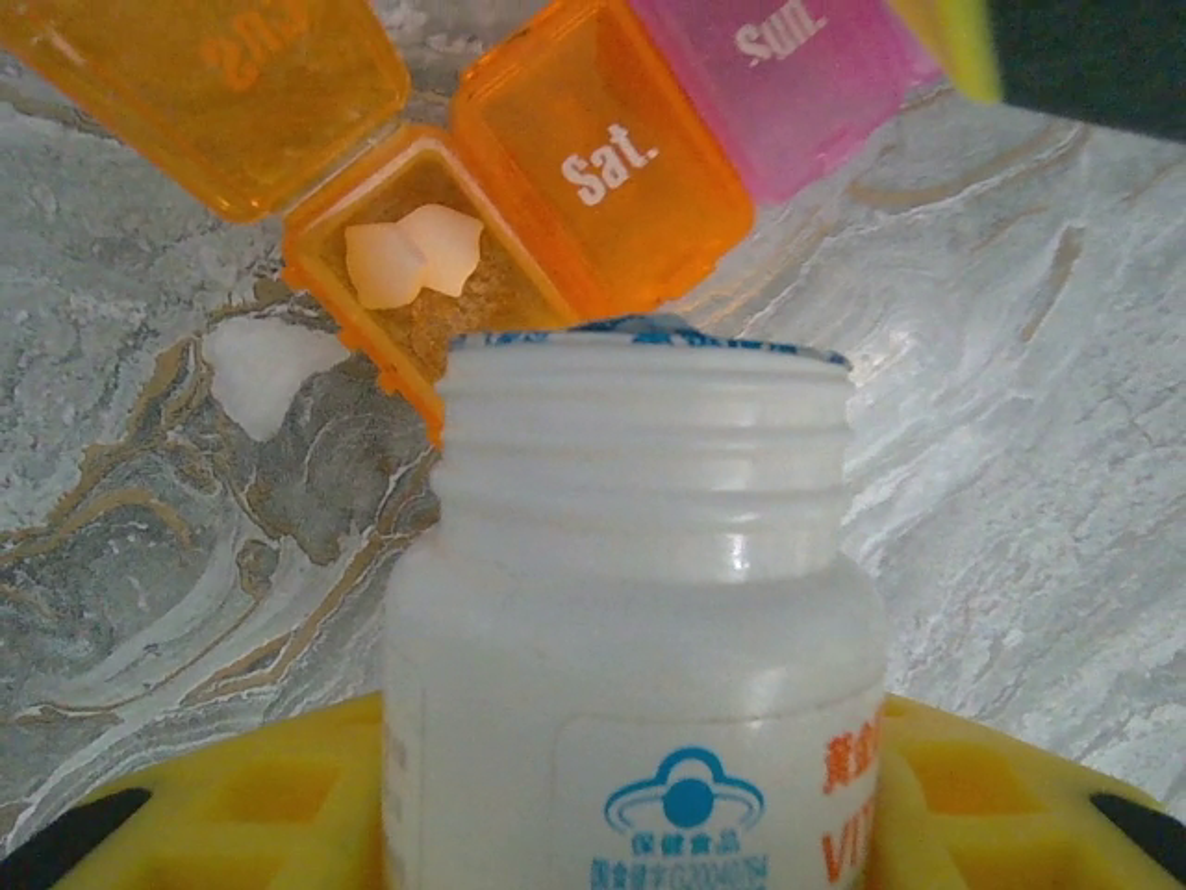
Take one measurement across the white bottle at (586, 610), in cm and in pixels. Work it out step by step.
Actual span ≈ 4.2 cm
Edge pixels: (386, 610), (883, 610)
Span in pixels = 883 − 386 = 497 px
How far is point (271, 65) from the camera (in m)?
0.07
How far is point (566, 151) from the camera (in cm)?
9.8
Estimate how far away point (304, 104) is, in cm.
8.1
